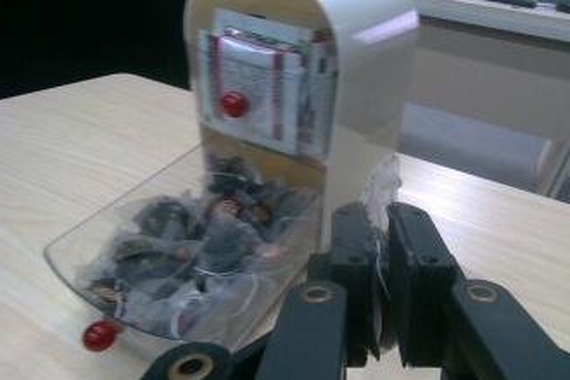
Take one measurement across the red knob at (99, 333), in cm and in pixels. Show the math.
True span ~ 1.6 cm
Edges: (91, 325), (111, 344)
Span in pixels = sqrt((111 - 91)**2 + (344 - 325)**2) = 28 px
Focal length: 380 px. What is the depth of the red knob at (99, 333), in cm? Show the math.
Depth = focal length * true span / span in pixels = 380 * 1.6 / 28 = 21.7 cm
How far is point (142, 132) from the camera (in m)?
0.497
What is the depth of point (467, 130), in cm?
213.1
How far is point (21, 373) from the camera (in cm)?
22.8
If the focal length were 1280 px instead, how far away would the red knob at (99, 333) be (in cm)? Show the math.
Depth = focal length * true span / span in pixels = 1280 * 1.6 / 28 = 73.1 cm
